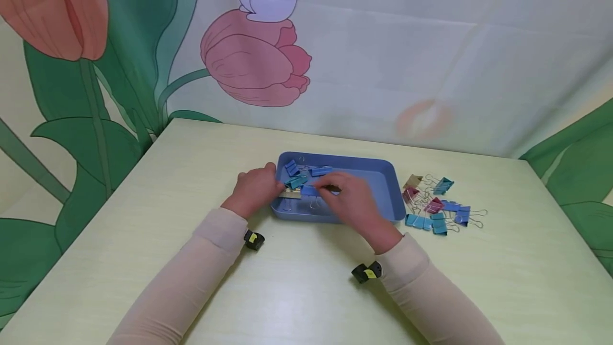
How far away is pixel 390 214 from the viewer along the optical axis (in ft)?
1.820

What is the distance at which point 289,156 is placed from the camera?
619 mm

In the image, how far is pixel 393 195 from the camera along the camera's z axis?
1.875 feet

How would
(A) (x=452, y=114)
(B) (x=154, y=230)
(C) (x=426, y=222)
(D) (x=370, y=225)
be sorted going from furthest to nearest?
(A) (x=452, y=114) > (C) (x=426, y=222) > (B) (x=154, y=230) > (D) (x=370, y=225)

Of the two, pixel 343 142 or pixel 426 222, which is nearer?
pixel 426 222

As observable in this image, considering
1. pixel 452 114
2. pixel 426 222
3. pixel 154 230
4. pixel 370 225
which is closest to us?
pixel 370 225

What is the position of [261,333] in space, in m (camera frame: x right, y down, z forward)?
(-0.076, 0.266, 0.378)

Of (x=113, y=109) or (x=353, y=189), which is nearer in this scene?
(x=353, y=189)

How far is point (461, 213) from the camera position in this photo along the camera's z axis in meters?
0.566

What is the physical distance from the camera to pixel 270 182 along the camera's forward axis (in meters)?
0.464

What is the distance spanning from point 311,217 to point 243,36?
419 mm

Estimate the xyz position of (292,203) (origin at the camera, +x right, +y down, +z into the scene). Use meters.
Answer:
(-0.042, 0.075, 0.537)

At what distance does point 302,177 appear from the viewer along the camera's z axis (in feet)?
1.896

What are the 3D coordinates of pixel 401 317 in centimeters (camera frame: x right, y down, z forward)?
(13.9, 25.6, 40.5)

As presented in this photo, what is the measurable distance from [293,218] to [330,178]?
0.452 ft

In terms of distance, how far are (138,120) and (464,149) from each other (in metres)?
0.833

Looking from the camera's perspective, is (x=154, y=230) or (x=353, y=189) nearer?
(x=353, y=189)

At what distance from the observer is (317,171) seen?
594mm

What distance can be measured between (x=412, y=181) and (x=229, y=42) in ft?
1.669

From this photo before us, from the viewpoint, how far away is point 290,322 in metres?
0.389

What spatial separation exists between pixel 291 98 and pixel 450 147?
18.16 inches

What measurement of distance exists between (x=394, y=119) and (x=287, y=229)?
0.410 meters

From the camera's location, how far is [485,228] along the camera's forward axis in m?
0.554
